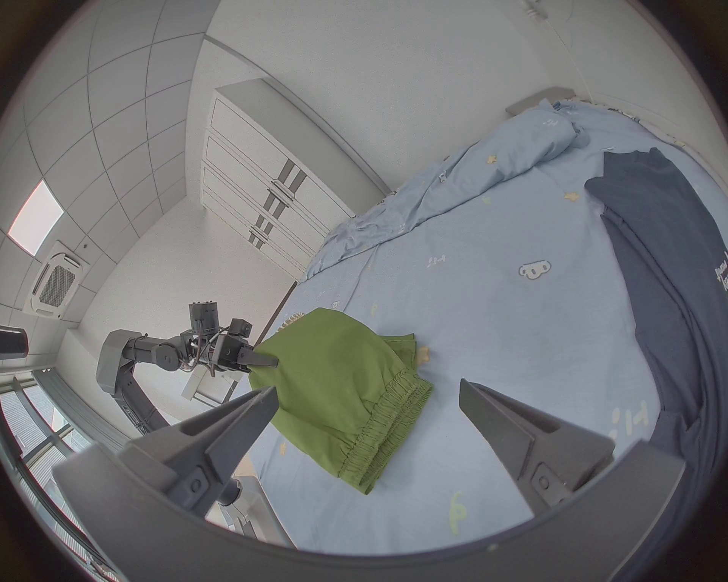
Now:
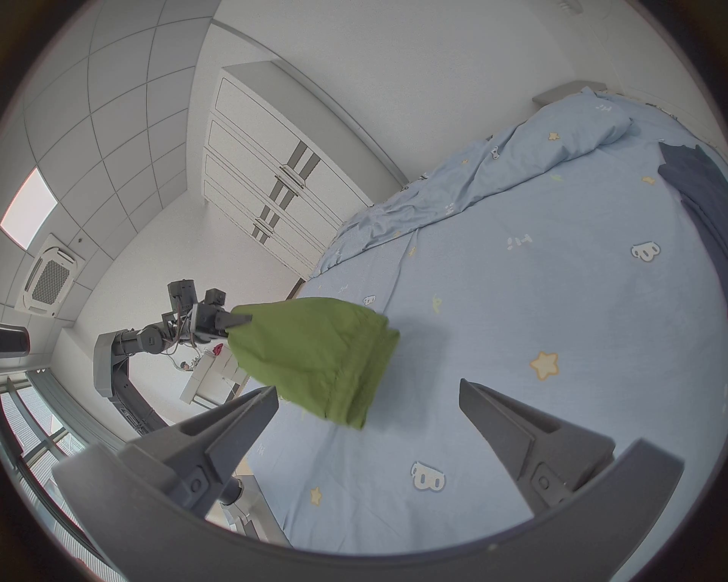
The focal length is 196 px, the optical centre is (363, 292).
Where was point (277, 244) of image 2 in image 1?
[272, 250]
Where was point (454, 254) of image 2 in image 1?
[393, 269]
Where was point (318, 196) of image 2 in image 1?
[306, 207]
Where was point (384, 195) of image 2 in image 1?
[366, 206]
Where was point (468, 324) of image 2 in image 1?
[385, 325]
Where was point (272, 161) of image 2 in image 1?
[264, 176]
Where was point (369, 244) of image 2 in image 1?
[344, 256]
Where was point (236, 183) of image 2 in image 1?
[233, 194]
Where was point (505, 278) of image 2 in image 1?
[417, 291]
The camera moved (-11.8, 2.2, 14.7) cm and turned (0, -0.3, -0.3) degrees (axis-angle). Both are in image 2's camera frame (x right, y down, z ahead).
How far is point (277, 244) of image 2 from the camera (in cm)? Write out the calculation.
Same point in image 1: (272, 250)
Lens distortion: small
With the camera's turn undone = (272, 250) rotated by (0, 0.3, 0.3) degrees = (273, 250)
Disparity in y = 250 - 244 = 6 px, too small to triangulate
Depth by eye: about 212.6 cm
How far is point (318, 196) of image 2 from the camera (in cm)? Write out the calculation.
Same point in image 1: (306, 207)
Lens distortion: too large to triangulate
Depth by eye: about 138.0 cm
